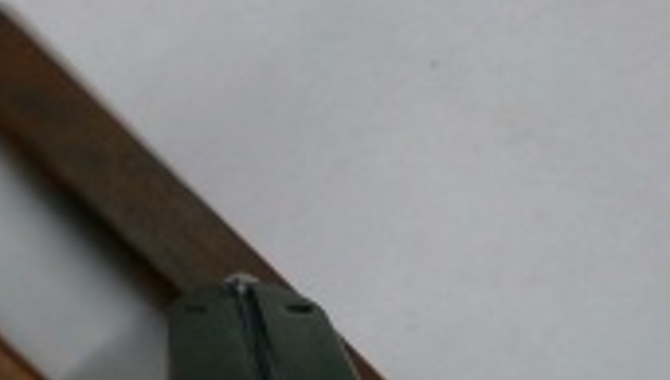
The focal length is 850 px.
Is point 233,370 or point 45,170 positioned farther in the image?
point 45,170

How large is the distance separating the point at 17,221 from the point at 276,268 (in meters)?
0.038

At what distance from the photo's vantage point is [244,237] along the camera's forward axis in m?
0.125

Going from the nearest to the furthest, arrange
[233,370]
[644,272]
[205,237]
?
[233,370], [205,237], [644,272]

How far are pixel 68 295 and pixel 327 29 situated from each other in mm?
63

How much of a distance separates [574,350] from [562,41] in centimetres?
5.5

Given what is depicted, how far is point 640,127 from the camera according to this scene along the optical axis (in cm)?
14.9

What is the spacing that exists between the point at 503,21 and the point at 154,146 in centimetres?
6.4

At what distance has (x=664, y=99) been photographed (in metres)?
0.153

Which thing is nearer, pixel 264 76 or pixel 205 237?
pixel 205 237

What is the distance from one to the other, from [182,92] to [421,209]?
4.1cm

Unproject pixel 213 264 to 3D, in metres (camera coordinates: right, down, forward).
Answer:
(-0.015, 0.009, 0.105)

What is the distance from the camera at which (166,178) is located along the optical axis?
12.5 cm

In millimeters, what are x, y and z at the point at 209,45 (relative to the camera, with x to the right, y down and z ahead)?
(-21, -24, 141)

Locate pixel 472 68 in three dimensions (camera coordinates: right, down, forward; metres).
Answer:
(0.021, -0.019, 0.149)

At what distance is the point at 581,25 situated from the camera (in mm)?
158

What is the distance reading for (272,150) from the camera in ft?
0.438

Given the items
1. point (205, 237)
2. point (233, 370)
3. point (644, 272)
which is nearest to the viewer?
point (233, 370)

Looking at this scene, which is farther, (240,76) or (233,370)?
(240,76)

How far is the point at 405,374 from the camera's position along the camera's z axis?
0.119 metres

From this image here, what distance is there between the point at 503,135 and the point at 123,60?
0.201 ft

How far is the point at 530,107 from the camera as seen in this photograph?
0.483ft

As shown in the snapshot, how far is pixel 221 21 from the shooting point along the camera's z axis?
0.474 feet
